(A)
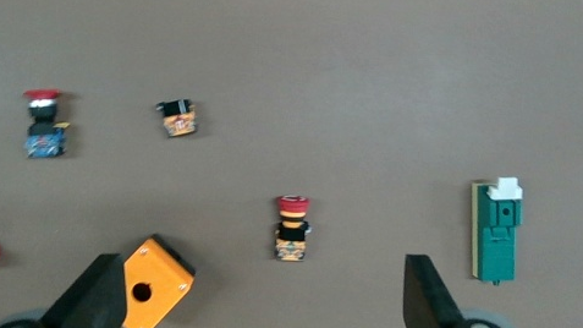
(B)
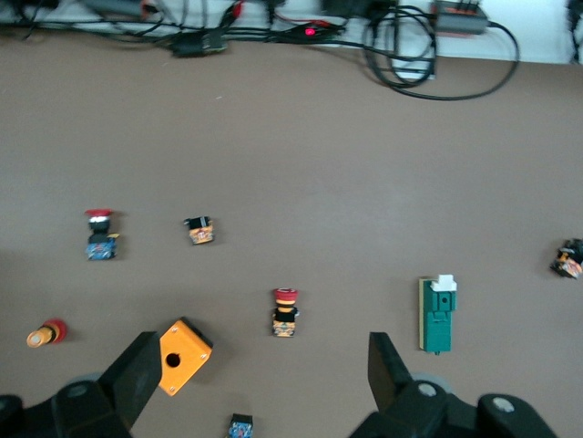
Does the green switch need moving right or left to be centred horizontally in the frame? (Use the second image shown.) left
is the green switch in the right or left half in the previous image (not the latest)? right
